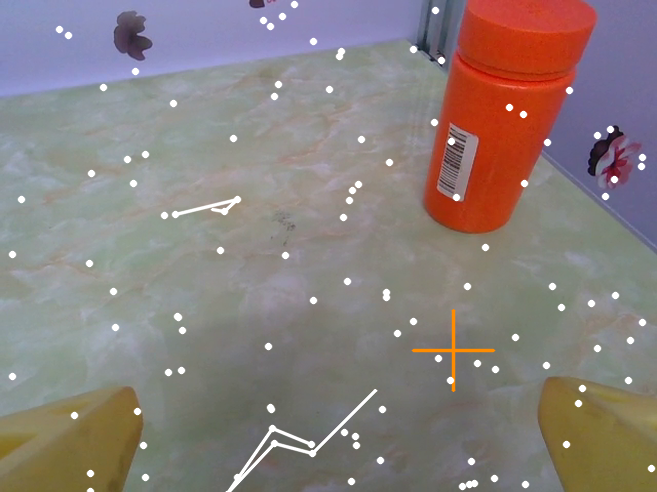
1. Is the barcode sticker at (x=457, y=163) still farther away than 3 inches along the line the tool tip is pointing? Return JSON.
{"estimate": true}
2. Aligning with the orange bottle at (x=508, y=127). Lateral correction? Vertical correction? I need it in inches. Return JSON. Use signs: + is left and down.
{"left_in": -3, "down_in": -2}
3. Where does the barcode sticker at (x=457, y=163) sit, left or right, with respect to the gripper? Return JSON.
{"estimate": "right"}
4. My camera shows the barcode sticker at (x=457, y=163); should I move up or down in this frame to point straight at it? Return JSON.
{"estimate": "up"}
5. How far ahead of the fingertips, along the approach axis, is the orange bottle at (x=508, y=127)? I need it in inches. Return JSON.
{"estimate_in": 4}
